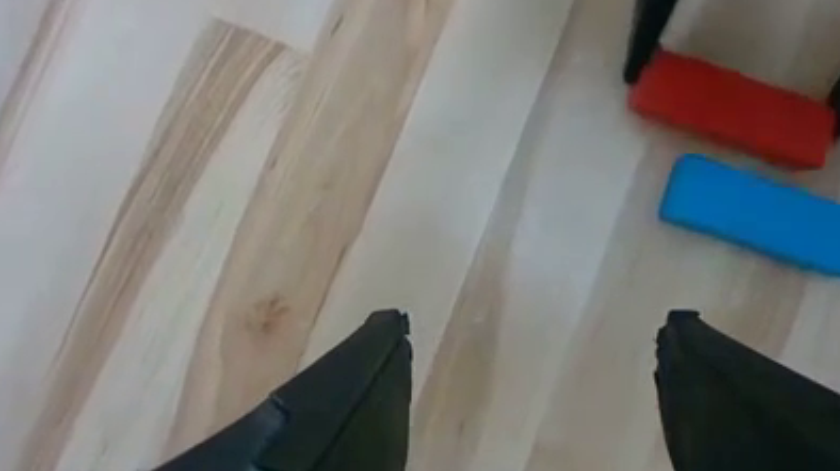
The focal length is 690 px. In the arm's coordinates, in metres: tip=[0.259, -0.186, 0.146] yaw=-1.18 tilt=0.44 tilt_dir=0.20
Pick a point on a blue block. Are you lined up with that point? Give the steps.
Blue block: pixel (725, 203)
Spot straight below the gripper: (466, 305)
Offset right in the image ~ 0.095 m
Offset up in the image ~ 0.037 m
Image right, in the arm's axes = (cos(yaw), sin(yaw)) = (cos(-1.18), sin(-1.18)) = (0.381, -0.925)
Image up, in the arm's axes = (-sin(yaw), cos(yaw)) = (0.925, 0.381)
Move = offset right * image right + offset up * image up = 0.095 * (0.381, -0.925) + 0.037 * (0.925, 0.381) = (0.070, -0.074) m
Goal = tip + move = (0.259, -0.186) + (0.070, -0.074) = (0.329, -0.260) m
Distance to move = sqrt(0.070**2 + (-0.074)**2) = 0.102 m
Lined up (within 0.02 m)? 0.102 >= 0.02, so no
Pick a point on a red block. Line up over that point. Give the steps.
Red block: pixel (691, 94)
Spot straight below the gripper: (466, 305)
Offset right in the image ~ 0.084 m
Offset up in the image ~ 0.077 m
Image right, in the arm's axes = (cos(yaw), sin(yaw)) = (cos(-1.18), sin(-1.18)) = (0.381, -0.925)
Image up, in the arm's axes = (-sin(yaw), cos(yaw)) = (0.925, 0.381)
Move = offset right * image right + offset up * image up = 0.084 * (0.381, -0.925) + 0.077 * (0.925, 0.381) = (0.103, -0.048) m
Goal = tip + move = (0.259, -0.186) + (0.103, -0.048) = (0.362, -0.234) m
Distance to move = sqrt(0.103**2 + (-0.048)**2) = 0.114 m
Lined up already (within 0.02 m)? 0.114 >= 0.02, so no
